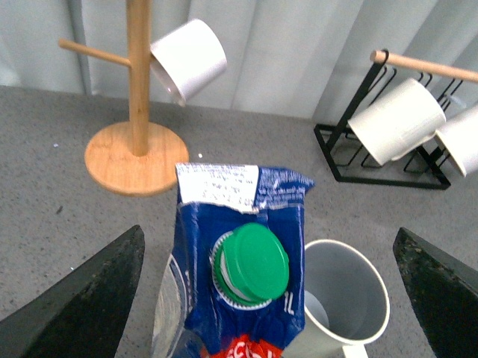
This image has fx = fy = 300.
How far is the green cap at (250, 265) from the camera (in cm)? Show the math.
Real size ≈ 2.8 cm
Edges: (233, 230), (267, 299)
Size in pixels = √((267 − 233)² + (299 − 230)²) = 77 px
Distance from the camera = focal length × real size ÷ size in pixels = 300 × 2.8 ÷ 77 = 10.9 cm
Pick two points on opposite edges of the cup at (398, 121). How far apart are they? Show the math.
Real size ≈ 8.7 cm
Edges: (382, 97), (416, 147)
Size in pixels = √((416 − 382)² + (147 − 97)²) = 60 px
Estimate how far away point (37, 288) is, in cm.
26.4
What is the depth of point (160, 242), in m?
0.325
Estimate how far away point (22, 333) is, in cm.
5.7
